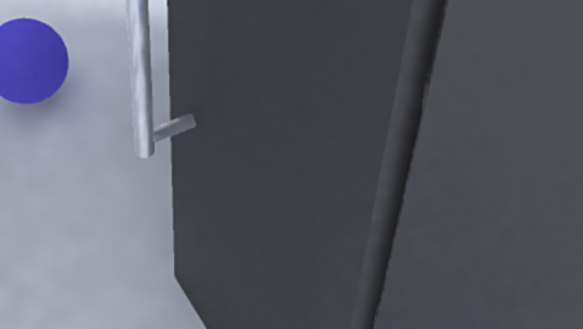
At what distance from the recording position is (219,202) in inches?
26.23

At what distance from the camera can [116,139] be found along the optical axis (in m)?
0.900

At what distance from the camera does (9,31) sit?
87.6 centimetres

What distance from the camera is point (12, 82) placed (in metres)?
0.874

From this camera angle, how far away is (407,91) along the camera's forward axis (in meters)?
0.436

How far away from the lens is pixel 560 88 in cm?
42.0

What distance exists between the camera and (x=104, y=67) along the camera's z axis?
948mm

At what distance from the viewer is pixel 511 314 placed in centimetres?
53.2
